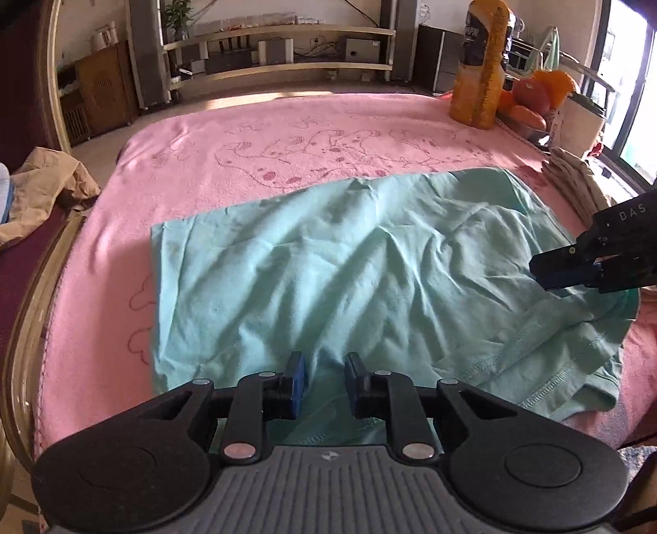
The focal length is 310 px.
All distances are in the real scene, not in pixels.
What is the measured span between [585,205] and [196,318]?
441 millimetres

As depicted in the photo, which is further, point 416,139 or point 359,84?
point 359,84

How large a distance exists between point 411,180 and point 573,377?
23.5cm

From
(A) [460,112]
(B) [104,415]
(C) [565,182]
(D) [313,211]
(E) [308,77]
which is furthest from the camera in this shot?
(E) [308,77]

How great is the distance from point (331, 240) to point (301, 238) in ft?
0.073

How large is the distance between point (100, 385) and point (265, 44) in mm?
2278

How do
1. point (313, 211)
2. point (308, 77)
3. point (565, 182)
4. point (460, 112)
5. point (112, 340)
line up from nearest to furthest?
1. point (112, 340)
2. point (313, 211)
3. point (565, 182)
4. point (460, 112)
5. point (308, 77)

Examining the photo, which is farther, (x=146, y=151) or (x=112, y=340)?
(x=146, y=151)

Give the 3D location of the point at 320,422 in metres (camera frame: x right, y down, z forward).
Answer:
(-0.005, 0.064, 0.137)

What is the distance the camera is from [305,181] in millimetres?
295

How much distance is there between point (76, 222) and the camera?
24.9cm

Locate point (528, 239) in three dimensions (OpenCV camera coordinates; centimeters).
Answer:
(18.1, -4.6, 23.7)

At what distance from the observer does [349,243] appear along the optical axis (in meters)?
0.227

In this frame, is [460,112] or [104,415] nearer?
[104,415]

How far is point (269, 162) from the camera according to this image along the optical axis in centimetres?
32.1

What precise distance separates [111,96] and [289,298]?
228.3 cm

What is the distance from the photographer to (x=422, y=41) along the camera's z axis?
68.88 inches

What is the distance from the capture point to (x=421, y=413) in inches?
2.94

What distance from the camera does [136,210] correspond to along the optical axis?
0.263 metres

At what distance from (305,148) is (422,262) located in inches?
8.69

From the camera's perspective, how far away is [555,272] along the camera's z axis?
173 millimetres

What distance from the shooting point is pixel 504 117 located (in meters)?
0.456

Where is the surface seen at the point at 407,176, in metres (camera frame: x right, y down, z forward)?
(0.078, -0.114, 0.291)
